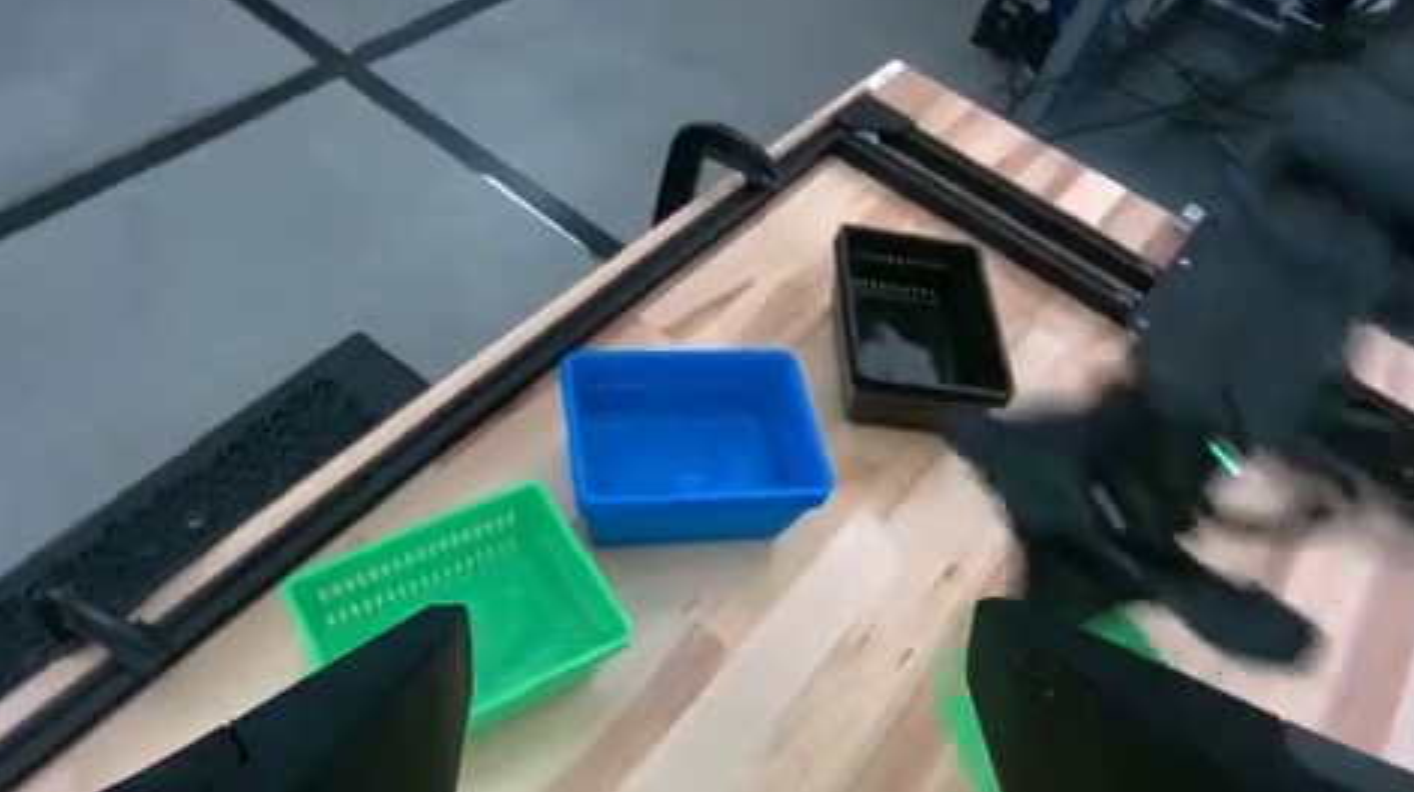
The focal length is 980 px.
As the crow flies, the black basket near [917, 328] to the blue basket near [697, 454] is 23.5 cm.
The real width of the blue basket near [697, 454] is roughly 16.2 cm.
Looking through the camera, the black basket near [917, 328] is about 76.9 cm away.
